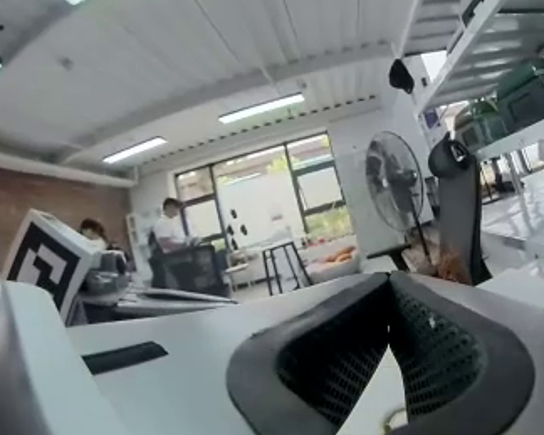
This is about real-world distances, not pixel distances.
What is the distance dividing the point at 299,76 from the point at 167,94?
198.8 cm

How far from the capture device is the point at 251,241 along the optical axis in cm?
531.9

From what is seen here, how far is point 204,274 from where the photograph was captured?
2.234m

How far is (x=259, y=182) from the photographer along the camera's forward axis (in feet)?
17.347

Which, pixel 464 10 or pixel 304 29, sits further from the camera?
pixel 304 29

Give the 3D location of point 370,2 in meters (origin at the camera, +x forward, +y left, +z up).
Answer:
(2.097, -0.916, 2.463)

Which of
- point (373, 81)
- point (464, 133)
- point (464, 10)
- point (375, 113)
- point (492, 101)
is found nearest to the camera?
point (464, 10)

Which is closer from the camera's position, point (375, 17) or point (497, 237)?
point (497, 237)

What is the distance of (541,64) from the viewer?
409mm

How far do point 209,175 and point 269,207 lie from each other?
1548mm

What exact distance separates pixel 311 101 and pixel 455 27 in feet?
12.131

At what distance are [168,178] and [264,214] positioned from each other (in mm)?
2450

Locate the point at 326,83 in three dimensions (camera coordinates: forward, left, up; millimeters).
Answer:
(4003, -820, 2335)

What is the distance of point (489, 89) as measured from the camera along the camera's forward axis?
1155 mm

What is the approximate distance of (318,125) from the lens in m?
5.061

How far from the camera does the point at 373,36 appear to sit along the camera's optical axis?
2738 millimetres

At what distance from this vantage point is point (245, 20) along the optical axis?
2.394 metres

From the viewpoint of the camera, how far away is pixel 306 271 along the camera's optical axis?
12.270 ft

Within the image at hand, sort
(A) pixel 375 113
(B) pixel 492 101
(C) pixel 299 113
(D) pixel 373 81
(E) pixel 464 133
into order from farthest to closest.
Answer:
(C) pixel 299 113 → (A) pixel 375 113 → (D) pixel 373 81 → (E) pixel 464 133 → (B) pixel 492 101

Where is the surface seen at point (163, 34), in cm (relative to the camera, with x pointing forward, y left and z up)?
(247.1, 135.7, 183.5)

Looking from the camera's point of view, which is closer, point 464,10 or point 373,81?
point 464,10

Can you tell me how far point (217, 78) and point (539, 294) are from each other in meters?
3.999

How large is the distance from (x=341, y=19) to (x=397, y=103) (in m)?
2.812
